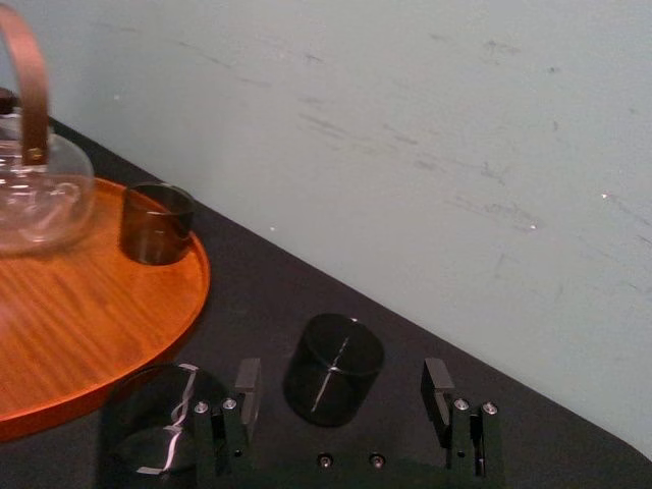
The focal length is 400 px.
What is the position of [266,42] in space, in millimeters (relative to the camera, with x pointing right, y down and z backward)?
(-71, -240, -458)

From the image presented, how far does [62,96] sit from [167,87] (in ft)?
0.719

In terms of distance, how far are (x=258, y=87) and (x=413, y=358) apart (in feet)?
1.173

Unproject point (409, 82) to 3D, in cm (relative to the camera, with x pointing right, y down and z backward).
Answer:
(8.3, -17.3, -41.0)

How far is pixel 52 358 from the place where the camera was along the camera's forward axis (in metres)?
0.272

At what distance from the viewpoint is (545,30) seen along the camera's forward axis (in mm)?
353

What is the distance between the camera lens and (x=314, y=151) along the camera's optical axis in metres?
0.474

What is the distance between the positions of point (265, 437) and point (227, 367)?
0.067 m

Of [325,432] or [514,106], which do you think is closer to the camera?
[325,432]

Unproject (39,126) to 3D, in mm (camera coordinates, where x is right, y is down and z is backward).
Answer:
(-218, -94, -300)

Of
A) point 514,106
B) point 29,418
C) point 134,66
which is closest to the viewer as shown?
point 29,418

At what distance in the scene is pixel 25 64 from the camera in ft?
0.923

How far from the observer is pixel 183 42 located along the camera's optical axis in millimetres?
503

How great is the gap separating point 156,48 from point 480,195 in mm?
450

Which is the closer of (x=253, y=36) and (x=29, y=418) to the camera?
(x=29, y=418)

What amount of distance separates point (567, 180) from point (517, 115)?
0.261 ft

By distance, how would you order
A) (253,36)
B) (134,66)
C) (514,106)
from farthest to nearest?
(134,66)
(253,36)
(514,106)

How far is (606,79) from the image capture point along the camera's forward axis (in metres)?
0.347

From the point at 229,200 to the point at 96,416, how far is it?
0.341 metres

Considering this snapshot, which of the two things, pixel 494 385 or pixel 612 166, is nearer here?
pixel 612 166

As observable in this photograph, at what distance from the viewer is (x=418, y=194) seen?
0.441 metres

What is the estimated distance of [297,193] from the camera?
1.636 feet

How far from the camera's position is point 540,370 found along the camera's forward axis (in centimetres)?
44.6
